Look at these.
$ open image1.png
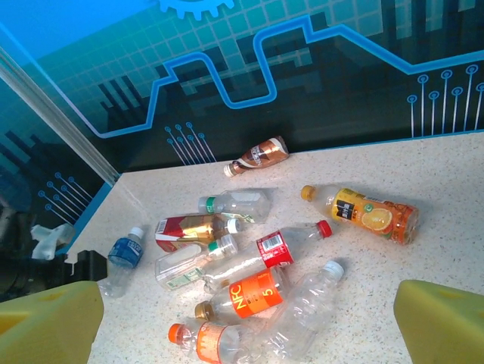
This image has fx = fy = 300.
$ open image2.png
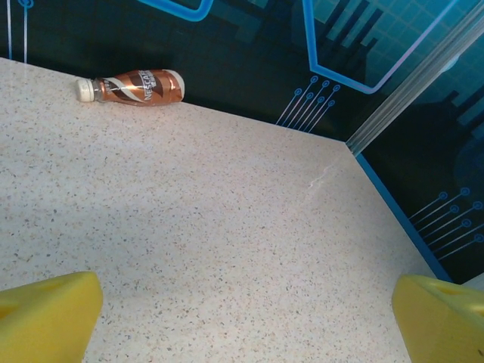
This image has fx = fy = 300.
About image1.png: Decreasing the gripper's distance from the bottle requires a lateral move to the right.
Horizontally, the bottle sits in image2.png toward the left.
